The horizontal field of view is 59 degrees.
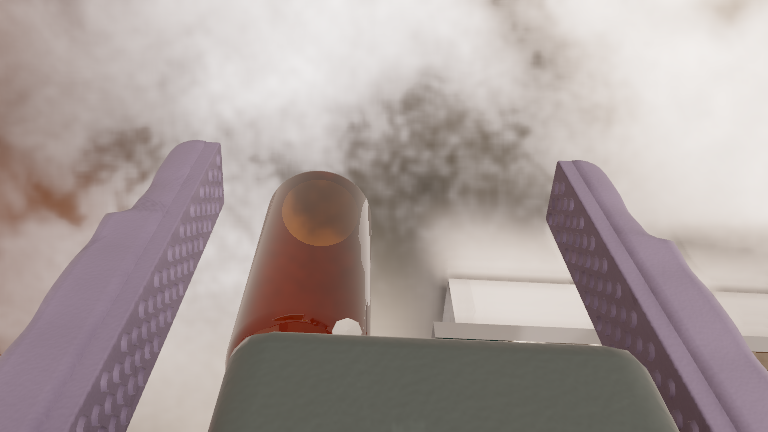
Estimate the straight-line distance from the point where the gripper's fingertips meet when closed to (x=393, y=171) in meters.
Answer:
0.218

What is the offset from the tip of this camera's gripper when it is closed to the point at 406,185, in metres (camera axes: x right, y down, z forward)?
(0.012, -0.009, 0.222)

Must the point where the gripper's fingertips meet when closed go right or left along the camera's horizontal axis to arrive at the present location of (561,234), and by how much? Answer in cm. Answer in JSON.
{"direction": "right", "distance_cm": 4.0}

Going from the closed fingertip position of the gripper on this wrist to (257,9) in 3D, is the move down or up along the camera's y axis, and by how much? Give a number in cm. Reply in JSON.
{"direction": "up", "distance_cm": 9.5}

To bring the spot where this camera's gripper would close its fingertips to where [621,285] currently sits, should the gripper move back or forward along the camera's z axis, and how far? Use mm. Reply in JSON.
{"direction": "back", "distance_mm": 47}

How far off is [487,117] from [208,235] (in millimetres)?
244

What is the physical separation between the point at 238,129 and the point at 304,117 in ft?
0.122

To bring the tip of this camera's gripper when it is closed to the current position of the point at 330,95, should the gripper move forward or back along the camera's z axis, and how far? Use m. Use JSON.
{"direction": "forward", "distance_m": 0.195}

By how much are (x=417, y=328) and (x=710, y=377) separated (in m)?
0.348

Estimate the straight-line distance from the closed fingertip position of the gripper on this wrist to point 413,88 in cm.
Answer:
20.3

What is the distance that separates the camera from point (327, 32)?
0.347m

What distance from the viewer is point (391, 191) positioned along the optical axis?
0.392 metres

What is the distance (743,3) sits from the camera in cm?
34.3

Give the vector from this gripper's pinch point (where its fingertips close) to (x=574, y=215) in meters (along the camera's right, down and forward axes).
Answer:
(0.041, 0.008, -0.019)

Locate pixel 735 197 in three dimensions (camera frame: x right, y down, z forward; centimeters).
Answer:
(20.5, -1.1, 39.7)

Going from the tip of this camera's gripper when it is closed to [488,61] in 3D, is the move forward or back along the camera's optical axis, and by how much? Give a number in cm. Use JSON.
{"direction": "forward", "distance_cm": 18.7}

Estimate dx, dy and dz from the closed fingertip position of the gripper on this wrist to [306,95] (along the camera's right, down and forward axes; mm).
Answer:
(-43, -56, 195)

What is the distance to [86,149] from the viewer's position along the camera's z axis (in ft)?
1.236

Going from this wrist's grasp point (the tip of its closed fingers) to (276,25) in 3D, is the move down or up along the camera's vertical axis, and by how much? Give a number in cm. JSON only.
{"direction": "up", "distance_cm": 8.8}

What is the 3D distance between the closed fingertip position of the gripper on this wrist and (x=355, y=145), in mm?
212
